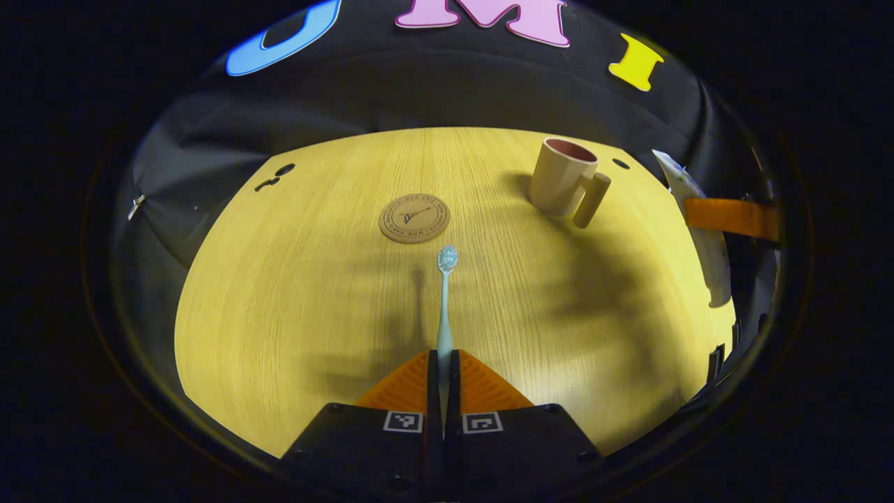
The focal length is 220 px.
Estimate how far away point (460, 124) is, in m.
0.431
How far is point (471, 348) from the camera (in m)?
0.175
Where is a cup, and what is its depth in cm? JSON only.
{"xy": [566, 191], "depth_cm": 23.4}
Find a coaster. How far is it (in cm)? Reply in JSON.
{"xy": [414, 219], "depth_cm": 27.1}
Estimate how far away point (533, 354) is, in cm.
16.9
